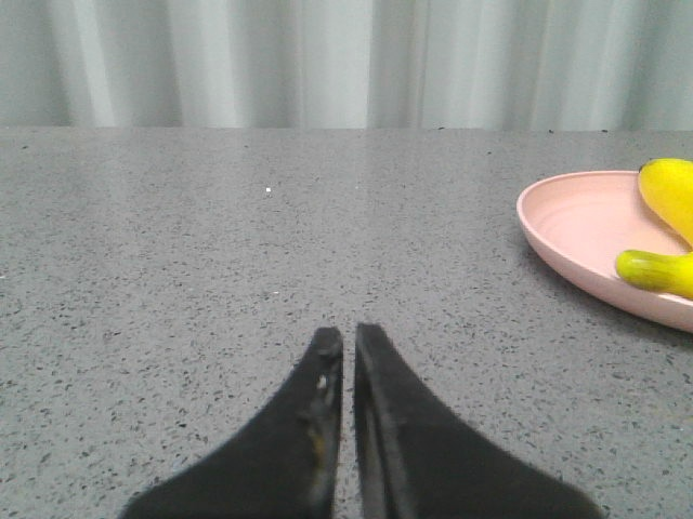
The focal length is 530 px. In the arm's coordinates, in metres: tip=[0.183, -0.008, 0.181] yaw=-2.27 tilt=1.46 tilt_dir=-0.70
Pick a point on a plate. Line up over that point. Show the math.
Plate: pixel (583, 216)
Spot straight below the gripper: below the image
Error right in the image ≈ 0.172 m
Error up in the image ≈ 0.253 m
Image right, in the arm's axes = (cos(yaw), sin(yaw)) = (cos(-2.27), sin(-2.27)) = (-0.644, -0.765)
Image up, in the arm's axes = (-sin(yaw), cos(yaw)) = (0.765, -0.644)
Move = error right · image right + error up · image up = 0.172 · (-0.644, -0.765) + 0.253 · (0.765, -0.644) = (0.083, -0.295) m
New position = tip + move = (0.183, -0.008) + (0.083, -0.295) = (0.266, -0.303) m
Distance to move = √(0.083² + (-0.295)²) = 0.306 m
Lined up already (within 0.02 m)? 0.306 ≥ 0.02, so no
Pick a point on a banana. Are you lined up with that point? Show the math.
Banana: pixel (665, 178)
Spot straight below the gripper: below the image
Error right in the image ≈ 0.215 m
Error up in the image ≈ 0.246 m
Image right, in the arm's axes = (cos(yaw), sin(yaw)) = (cos(-2.27), sin(-2.27)) = (-0.644, -0.765)
Image up, in the arm's axes = (-sin(yaw), cos(yaw)) = (0.765, -0.644)
Move = error right · image right + error up · image up = 0.215 · (-0.644, -0.765) + 0.246 · (0.765, -0.644) = (0.050, -0.323) m
New position = tip + move = (0.183, -0.008) + (0.050, -0.323) = (0.233, -0.331) m
Distance to move = √(0.050² + (-0.323)²) = 0.327 m
Lined up (within 0.02 m)? 0.327 ≥ 0.02, so no
